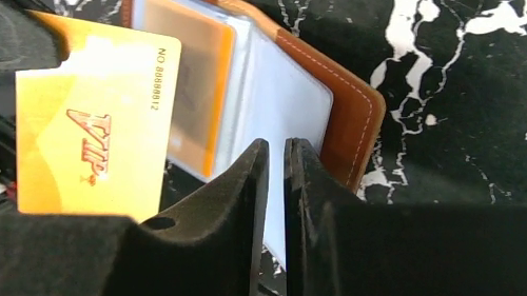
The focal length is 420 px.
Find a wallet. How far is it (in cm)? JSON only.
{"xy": [357, 105], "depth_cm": 13.9}
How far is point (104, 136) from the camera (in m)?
0.156
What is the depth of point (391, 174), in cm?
18.0
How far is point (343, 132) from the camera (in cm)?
14.5
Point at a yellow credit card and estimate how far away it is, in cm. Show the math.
Position in the image: (93, 115)
Endpoints: (16, 110), (168, 131)
Apparent size = sqrt((168 - 16)^2 + (131 - 110)^2) = 153 px
True size: about 5.3 cm
Distance from the camera = focal length * true size / apparent size = 420 * 5.3 / 153 = 14.5 cm
